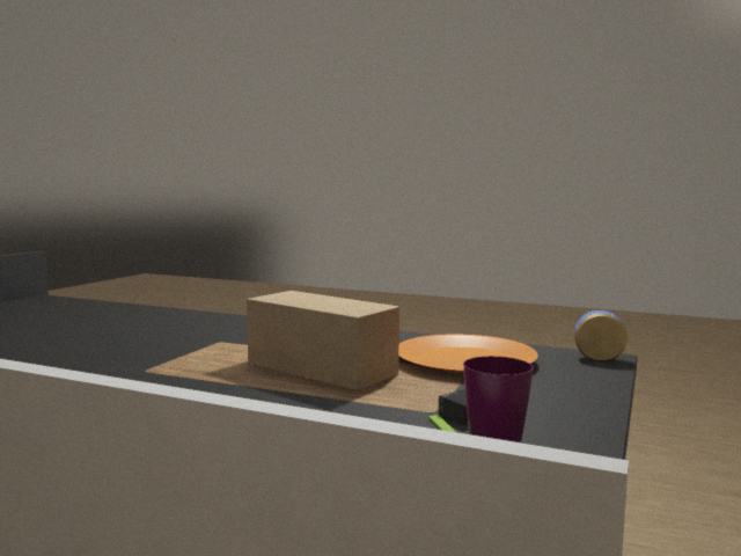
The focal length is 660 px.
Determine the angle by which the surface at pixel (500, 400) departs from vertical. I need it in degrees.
6°
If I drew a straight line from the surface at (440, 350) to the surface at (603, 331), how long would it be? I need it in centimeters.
27.9 centimeters
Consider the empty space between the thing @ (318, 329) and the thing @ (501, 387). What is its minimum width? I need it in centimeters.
21.6 centimeters
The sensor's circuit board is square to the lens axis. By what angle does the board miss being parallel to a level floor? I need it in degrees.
81°
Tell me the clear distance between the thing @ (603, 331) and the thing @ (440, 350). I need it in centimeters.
7.2 centimeters
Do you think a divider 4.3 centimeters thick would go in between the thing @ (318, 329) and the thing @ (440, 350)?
nope
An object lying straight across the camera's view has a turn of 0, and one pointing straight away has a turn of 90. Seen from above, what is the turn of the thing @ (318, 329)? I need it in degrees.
38°
